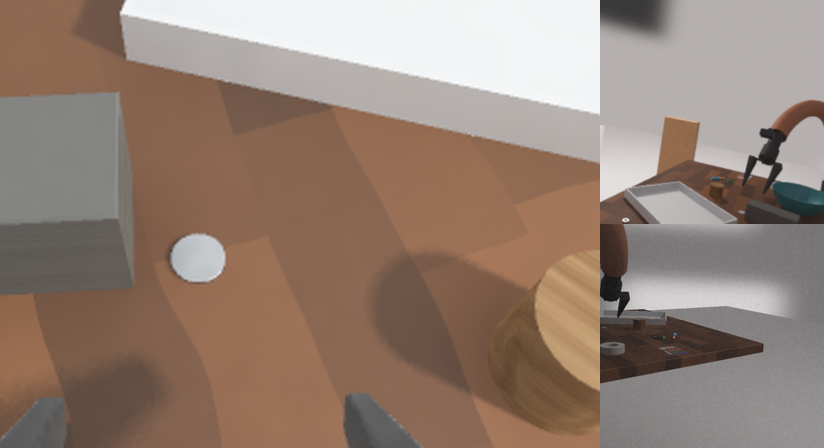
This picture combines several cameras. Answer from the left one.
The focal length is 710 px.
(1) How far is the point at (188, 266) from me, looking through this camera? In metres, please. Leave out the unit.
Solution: 0.240
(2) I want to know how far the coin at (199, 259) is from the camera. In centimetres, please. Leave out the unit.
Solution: 24.2
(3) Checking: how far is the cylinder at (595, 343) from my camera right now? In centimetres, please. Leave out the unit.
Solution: 20.2
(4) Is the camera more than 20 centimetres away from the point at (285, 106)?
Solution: Yes
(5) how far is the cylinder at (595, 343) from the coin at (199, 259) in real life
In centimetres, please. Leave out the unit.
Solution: 12.3
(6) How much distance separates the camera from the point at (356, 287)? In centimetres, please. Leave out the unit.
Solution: 24.6
